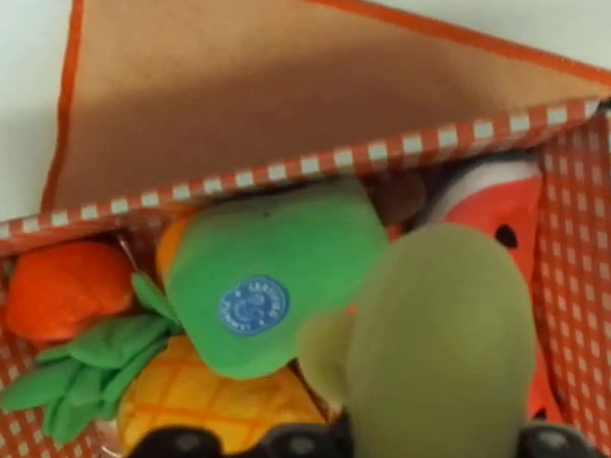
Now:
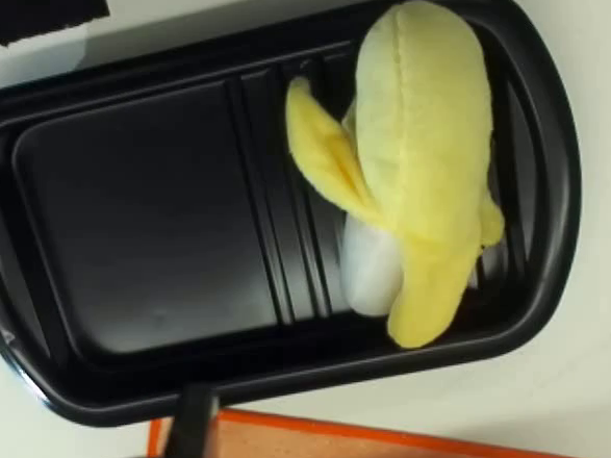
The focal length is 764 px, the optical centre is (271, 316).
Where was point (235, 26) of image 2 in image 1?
out of view
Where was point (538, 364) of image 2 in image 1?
out of view
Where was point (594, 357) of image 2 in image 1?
out of view
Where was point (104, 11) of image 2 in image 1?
out of view
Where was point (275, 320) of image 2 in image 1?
out of view
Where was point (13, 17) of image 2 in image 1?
out of view
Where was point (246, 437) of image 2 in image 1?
out of view
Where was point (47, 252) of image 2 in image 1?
out of view
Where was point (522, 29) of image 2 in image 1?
out of view
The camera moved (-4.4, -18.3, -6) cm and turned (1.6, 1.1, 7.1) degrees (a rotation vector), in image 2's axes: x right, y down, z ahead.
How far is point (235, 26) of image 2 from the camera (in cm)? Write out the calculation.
In image 1: out of view, so can't triangulate
Depth: about 31.3 cm
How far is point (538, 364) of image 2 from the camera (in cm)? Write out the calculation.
In image 1: out of view, so can't triangulate
Depth: about 36.4 cm
